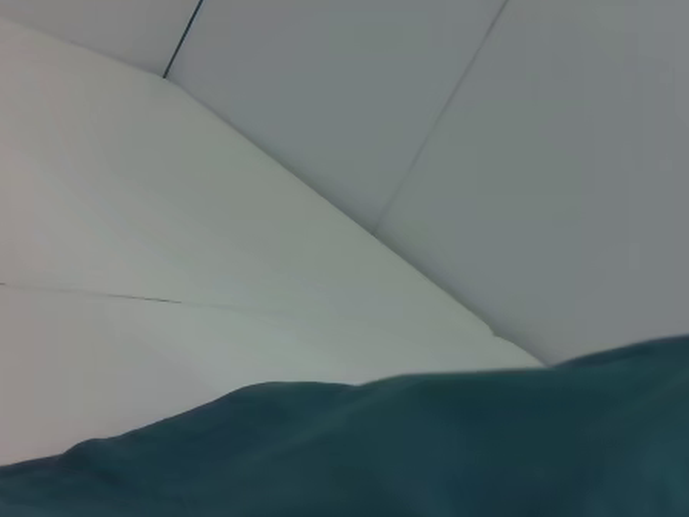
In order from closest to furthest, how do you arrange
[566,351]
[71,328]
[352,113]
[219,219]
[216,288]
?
[71,328]
[216,288]
[219,219]
[566,351]
[352,113]

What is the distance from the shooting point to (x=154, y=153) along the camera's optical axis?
0.834m

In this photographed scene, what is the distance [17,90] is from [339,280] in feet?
1.024

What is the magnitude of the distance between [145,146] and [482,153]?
0.344 metres

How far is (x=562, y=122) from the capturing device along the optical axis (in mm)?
922

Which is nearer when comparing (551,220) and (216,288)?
(216,288)

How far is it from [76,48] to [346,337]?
23.18 inches

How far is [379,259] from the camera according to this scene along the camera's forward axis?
3.034ft

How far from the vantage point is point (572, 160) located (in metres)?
0.913

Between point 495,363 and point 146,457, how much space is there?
1.598ft

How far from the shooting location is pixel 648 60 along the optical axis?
0.885 metres

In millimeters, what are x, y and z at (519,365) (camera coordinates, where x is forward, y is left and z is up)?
(843, -155, -95)

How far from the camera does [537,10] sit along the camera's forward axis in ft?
3.107

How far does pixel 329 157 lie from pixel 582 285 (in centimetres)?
32.6

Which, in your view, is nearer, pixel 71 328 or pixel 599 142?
pixel 71 328

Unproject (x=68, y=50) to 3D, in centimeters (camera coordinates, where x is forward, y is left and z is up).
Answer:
(103.4, 30.5, 23.1)

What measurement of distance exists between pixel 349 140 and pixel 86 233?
0.520 metres

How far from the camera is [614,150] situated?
0.892 meters

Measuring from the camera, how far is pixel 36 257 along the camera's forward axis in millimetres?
500

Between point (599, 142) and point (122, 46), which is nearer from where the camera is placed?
point (599, 142)

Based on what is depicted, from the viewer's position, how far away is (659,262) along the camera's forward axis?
2.823ft

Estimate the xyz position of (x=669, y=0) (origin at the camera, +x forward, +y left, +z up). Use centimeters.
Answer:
(87.9, -29.9, 23.8)

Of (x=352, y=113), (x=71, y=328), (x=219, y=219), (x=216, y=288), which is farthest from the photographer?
(x=352, y=113)
